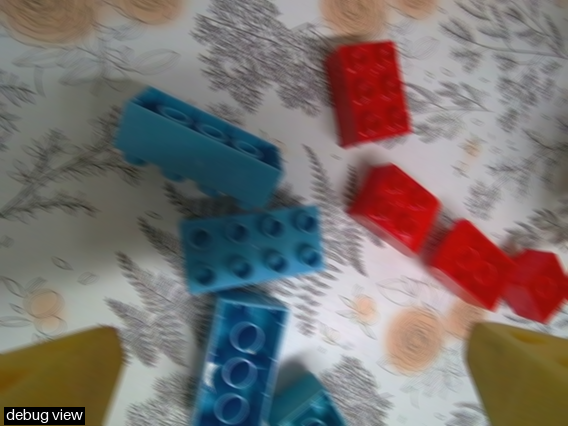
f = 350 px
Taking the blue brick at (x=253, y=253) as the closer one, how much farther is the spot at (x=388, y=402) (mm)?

48 mm

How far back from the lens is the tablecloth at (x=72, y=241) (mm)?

149 mm

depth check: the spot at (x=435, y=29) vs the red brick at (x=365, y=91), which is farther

The spot at (x=435, y=29)

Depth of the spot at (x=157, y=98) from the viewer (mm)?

149 mm

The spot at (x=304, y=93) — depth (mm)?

181 mm

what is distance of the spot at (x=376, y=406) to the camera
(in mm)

199 mm

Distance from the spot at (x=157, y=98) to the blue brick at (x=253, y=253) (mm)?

79 mm

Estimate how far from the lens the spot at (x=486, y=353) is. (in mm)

85 mm

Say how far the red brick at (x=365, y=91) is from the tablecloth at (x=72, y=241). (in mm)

152 mm

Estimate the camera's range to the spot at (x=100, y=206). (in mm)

152 mm

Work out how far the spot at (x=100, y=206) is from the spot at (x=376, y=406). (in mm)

184 mm

